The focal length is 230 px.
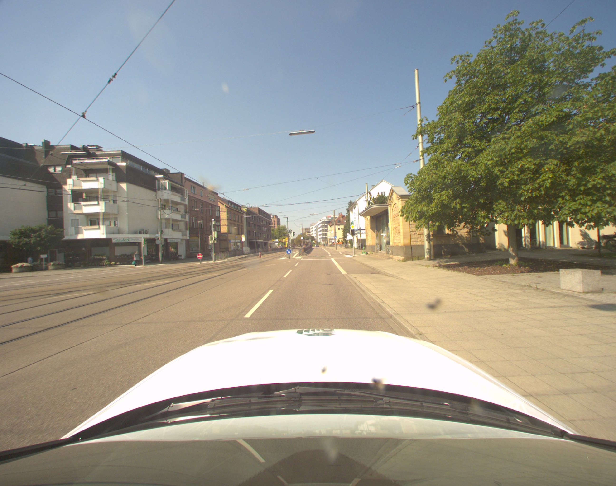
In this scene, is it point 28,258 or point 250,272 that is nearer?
point 250,272

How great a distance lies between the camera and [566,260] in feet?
35.9

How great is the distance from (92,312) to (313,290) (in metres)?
6.08

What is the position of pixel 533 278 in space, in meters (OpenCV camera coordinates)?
(7.16, 1.17, 7.45)

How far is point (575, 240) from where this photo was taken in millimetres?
16344

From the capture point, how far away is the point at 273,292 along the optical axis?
24.7ft

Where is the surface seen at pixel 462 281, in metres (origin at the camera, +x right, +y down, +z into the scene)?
(5.12, 1.34, 7.87)

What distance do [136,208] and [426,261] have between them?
3400 cm

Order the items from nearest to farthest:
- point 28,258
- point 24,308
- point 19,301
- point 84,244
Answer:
point 24,308 → point 19,301 → point 28,258 → point 84,244

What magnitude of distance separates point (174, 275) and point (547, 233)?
85.7 feet

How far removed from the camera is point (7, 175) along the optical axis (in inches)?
979

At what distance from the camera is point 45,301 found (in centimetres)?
797

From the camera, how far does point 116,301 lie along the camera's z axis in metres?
7.32

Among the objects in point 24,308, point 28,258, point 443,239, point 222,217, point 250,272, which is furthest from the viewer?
point 222,217

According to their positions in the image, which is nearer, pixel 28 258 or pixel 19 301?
pixel 19 301

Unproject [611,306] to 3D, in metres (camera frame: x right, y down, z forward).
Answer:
(5.69, 1.21, 4.38)

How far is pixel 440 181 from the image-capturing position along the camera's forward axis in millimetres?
8871

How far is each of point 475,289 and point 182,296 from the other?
9019 millimetres

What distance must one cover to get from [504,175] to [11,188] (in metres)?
43.0

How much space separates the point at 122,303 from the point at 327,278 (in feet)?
24.3

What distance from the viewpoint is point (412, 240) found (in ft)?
51.5

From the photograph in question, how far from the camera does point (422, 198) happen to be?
37.0 ft

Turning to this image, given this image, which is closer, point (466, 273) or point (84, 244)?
point (466, 273)
